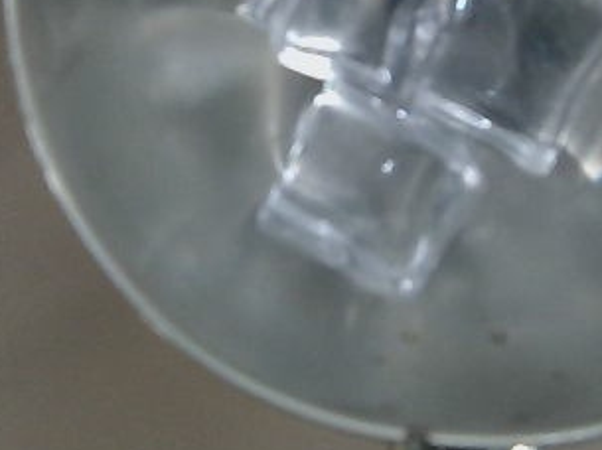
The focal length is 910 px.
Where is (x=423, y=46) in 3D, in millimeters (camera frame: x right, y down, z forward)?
(14, -21, 104)

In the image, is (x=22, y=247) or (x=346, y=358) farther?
(x=22, y=247)

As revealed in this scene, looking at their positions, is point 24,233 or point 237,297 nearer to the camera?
point 237,297

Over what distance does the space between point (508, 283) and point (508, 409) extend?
0.018 meters

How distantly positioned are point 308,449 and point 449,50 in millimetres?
263

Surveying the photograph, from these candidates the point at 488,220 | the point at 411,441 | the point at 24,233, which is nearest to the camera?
the point at 411,441

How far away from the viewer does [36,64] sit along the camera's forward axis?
0.093 metres

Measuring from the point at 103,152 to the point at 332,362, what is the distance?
32mm

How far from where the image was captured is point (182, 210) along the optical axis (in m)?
0.094

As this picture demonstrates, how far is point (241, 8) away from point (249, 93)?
0.011 m

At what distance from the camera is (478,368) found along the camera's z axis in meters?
0.082

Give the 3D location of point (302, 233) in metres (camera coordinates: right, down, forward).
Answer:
(0.000, 0.001, 0.096)

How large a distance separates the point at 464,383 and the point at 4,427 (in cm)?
30.0

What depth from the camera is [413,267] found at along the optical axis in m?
0.094

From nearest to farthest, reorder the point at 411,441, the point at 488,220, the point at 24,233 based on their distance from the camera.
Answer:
the point at 411,441 < the point at 488,220 < the point at 24,233

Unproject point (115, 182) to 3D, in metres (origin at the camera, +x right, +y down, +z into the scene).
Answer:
(-0.018, -0.004, 0.092)

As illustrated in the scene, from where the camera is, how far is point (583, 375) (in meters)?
0.081

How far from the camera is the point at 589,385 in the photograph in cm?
8.0

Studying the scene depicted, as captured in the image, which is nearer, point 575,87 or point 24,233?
point 575,87

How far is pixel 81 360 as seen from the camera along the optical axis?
1.107ft

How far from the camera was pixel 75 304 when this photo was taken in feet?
1.083

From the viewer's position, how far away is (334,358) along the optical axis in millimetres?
84
